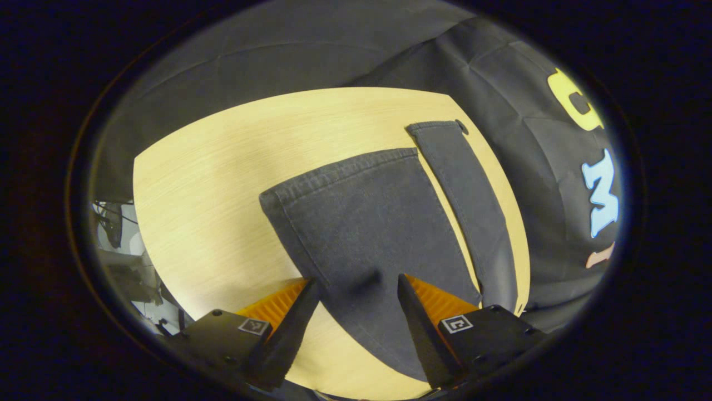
So how far away from us is the wooden table at (222, 184) in this picture?
A) 7.2 centimeters B) 15.5 centimeters
B
Estimate depth: the point at (282, 297).
A) 1.8 centimeters B) 3.3 centimeters C) 5.9 centimeters D) 10.6 centimeters
D
Which is closer to the camera if you compare the point at (466, 142) and the point at (466, 240)?
A) the point at (466, 240) B) the point at (466, 142)
A
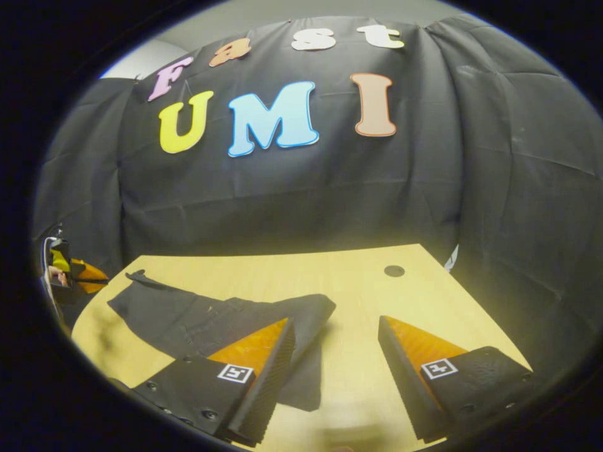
So how far away from us is the point at (245, 112) in this picture?
A) 70.1 centimeters B) 317.4 centimeters C) 191.8 centimeters D) 115.9 centimeters
A
Estimate depth: the desk at (358, 282).
A) 13.4 centimeters B) 25.4 centimeters C) 48.3 centimeters
C
